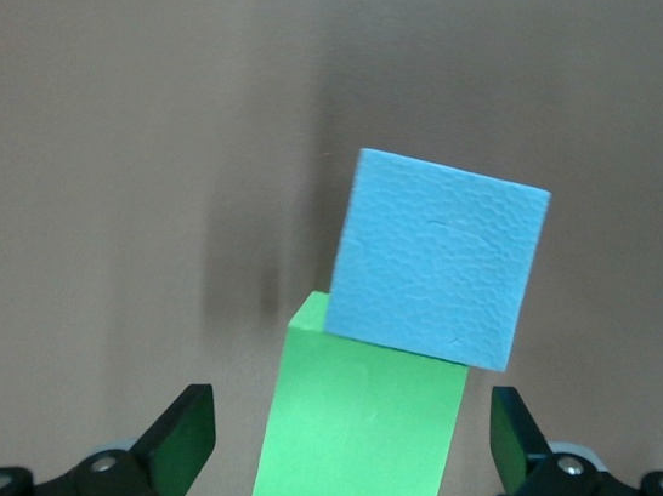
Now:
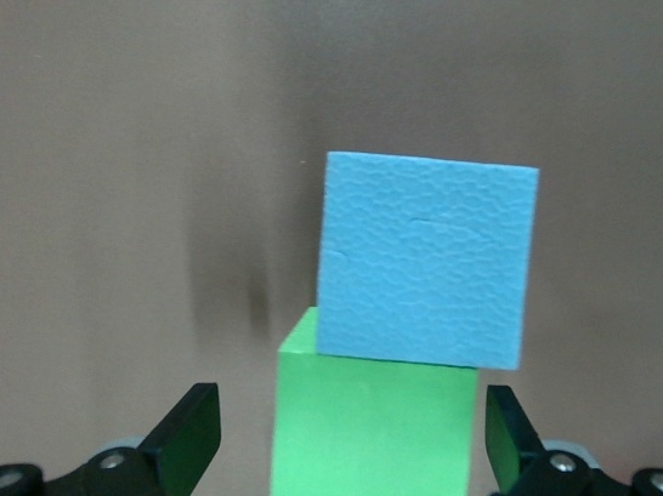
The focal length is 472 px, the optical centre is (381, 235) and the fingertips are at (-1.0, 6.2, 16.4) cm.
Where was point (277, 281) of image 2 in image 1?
[289, 267]
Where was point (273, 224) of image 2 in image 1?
[291, 209]
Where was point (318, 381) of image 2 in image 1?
[321, 358]
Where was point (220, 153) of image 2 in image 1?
[251, 141]
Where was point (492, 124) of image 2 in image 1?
[508, 144]
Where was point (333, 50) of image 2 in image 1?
[370, 53]
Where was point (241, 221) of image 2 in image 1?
[261, 203]
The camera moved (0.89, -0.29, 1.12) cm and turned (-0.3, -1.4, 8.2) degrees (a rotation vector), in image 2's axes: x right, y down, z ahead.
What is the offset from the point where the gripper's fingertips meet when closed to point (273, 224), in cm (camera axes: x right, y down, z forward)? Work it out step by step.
Match in image 1: (291, 209)
Lens distortion: small
Without the rotation = (291, 209) rotated by (0.3, 1.4, -8.2) degrees = (300, 219)
Shift in x = 300 − 273 = 27 px
Pixels from centre = 300 − 381 = -81 px
Depth = (focal length × move right − pixels from centre × move ahead) / shift = (472 × 0.89 − (-81) × 1.12) / 27 = (420.08 − (-90.72)) / 27 = 510.8 / 27 = 18.9 cm
Right of the camera = (x − centre x) × depth / focal length = (273 − 381) × 18.9 / 472 = -4.3 cm
Down from the camera = (y − centre y) × depth / focal length = (224 − 235) × 18.9 / 472 = -0.4 cm
From the fingertips = (right, down, depth) − fingertips = (-4.3, -0.4, 18.9) − (-1.0, 6.2, 16.4) = (-3.3, -6.6, 2.5) cm
Between the fingers? no
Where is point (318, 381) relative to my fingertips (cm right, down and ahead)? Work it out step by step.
Match in image 1: (321, 358)
Lens distortion: small
Without the rotation = (321, 358) rotated by (0.3, 1.4, -8.2) degrees = (351, 362)
Shift in x = 351 − 318 = 33 px
Pixels from centre = 351 − 381 = -30 px
Depth = (focal length × move right − pixels from centre × move ahead) / shift = (472 × 0.89 − (-30) × 1.12) / 33 = (420.08 − (-33.6)) / 33 = 453.68 / 33 = 13.7 cm
Right of the camera = (x − centre x) × depth / focal length = (318 − 381) × 13.7 / 472 = -1.8 cm
Down from the camera = (y − centre y) × depth / focal length = (381 − 235) × 13.7 / 472 = 4.2 cm
From the fingertips = (right, down, depth) − fingertips = (-1.8, 4.2, 13.7) − (-1.0, 6.2, 16.4) = (-0.8, -2.0, -2.7) cm
Between the fingers? no
